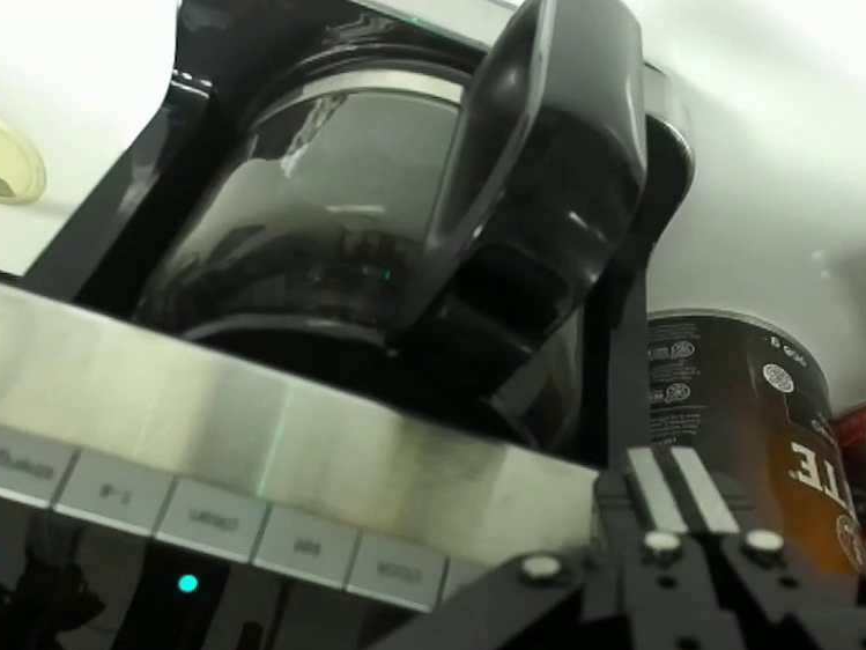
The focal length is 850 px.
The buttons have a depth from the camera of 150 millimeters.
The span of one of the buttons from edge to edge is 16 millimeters.
